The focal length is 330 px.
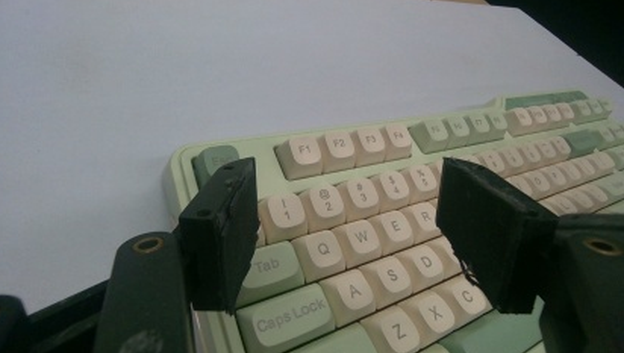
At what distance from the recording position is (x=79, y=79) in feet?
0.627

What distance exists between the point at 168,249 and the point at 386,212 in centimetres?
10.4

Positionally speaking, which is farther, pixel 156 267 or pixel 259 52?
pixel 259 52

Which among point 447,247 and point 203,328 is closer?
point 203,328

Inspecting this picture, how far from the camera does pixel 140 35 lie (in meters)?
0.231

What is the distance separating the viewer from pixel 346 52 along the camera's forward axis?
0.291 m

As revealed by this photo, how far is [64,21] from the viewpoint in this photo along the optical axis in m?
0.218

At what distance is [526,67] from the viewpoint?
38.4 cm

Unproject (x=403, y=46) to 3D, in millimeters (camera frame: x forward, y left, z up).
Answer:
(331, -93, 132)

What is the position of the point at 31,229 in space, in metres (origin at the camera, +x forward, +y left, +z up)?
(0.136, 0.116, -0.022)

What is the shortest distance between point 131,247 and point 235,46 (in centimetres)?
21.8

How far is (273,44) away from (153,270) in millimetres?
241

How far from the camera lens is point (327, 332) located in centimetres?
11.6

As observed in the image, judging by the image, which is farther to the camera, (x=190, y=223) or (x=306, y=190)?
(x=306, y=190)

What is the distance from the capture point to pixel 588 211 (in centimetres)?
19.7

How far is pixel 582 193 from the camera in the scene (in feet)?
0.666

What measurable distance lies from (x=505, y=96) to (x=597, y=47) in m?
0.428

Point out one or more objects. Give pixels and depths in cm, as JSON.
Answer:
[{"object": "keyboard", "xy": [388, 223], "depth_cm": 14.6}]
